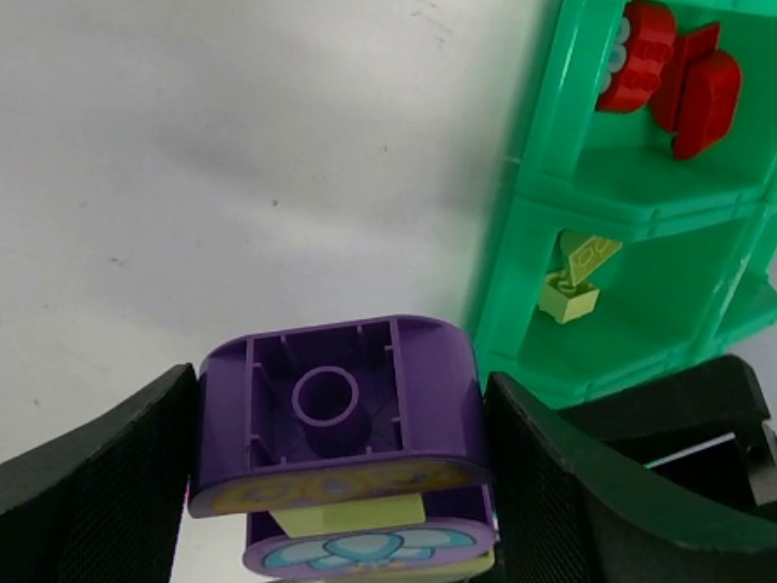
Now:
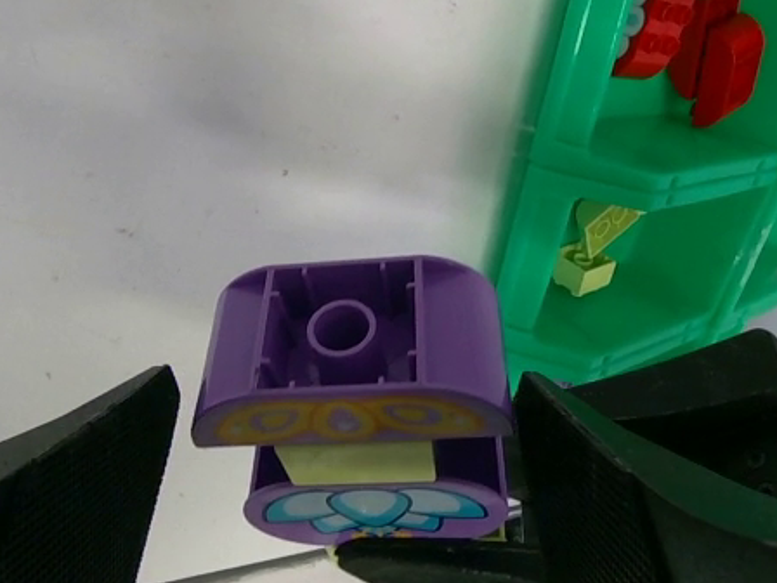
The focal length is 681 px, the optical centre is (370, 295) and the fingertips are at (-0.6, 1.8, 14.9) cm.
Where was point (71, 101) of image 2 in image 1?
[66, 134]
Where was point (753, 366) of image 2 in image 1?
[724, 390]
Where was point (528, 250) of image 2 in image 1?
[513, 278]
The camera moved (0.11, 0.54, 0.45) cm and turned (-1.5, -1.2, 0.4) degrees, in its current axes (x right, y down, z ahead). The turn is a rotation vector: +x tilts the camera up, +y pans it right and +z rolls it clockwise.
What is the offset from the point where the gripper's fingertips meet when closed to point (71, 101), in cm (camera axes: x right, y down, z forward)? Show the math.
Match in image 1: (66, 134)
Lens distortion: small
With the camera's turn undone = (66, 134) rotated by (1.5, 1.2, -0.4) degrees = (80, 119)
Disparity in y = 119 - 101 = 18 px
Pixels from centre = 119 - 295 = -176 px
Depth = (focal length * move down - pixels from centre * move ahead) / disparity = (681 * 0.54 - (-176) * 0.45) / 18 = (367.74 - (-79.2)) / 18 = 446.94 / 18 = 24.8 cm
Right of the camera = (x - centre x) * depth / focal length = (71 - 370) * 24.8 / 681 = -10.9 cm
Down from the camera = (y - centre y) * depth / focal length = (101 - 295) * 24.8 / 681 = -7.1 cm
From the fingertips = (right, down, depth) - fingertips = (-10.9, -7.1, 24.8) - (-0.6, 1.8, 14.9) = (-10.3, -8.9, 9.9) cm
Between the fingers? no
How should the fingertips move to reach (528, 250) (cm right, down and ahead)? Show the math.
Match in image 1: (513, 278)
Lens distortion: small
With the camera's turn undone = (513, 278) rotated by (1.5, 1.2, -0.4) degrees = (528, 259)
Disparity in y = 259 - 250 = 9 px, too small to triangulate
Depth by eye: about 39.5 cm
Right of the camera = (x - centre x) * depth / focal length = (528 - 370) * 39.5 / 681 = 9.2 cm
Down from the camera = (y - centre y) * depth / focal length = (250 - 295) * 39.5 / 681 = -2.6 cm
From the fingertips = (right, down, depth) - fingertips = (9.2, -2.6, 39.5) - (-0.6, 1.8, 14.9) = (9.8, -4.4, 24.6) cm
Between the fingers? no
